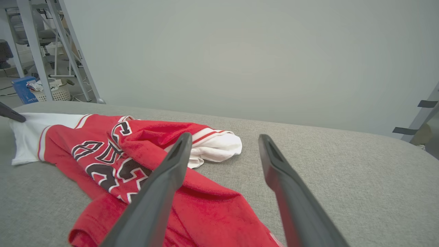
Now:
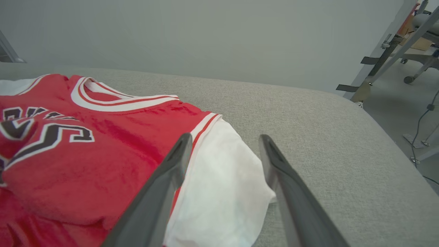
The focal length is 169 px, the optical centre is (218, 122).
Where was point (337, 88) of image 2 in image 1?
[394, 131]
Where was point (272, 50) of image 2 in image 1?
[323, 95]
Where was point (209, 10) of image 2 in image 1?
[264, 63]
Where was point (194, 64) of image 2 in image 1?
[246, 107]
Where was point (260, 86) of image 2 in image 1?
[319, 130]
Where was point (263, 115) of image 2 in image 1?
[333, 159]
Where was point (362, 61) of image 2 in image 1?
[419, 105]
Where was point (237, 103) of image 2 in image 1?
[304, 146]
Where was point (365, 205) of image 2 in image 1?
out of view
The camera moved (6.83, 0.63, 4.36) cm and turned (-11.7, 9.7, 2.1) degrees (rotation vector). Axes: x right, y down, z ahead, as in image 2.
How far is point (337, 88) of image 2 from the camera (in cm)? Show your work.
Match in image 1: (394, 131)
Lens distortion: too large to triangulate
Depth ≈ 52.0 cm
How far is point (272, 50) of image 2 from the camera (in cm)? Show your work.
Match in image 1: (323, 95)
Lens distortion: small
Corrected for the turn = (323, 95) rotated by (11.7, -9.7, -2.1) degrees = (290, 59)
Parallax in x = 290 - 272 = 18 px
Pixels from centre = 290 - 218 = 72 px
Depth = (focal length · move right - pixels from centre · move ahead) / parallax = (169 · 6.83 - 72 · 4.36) / 18 = (1154.27 - 313.92) / 18 = 840.35 / 18 = 46.7 cm
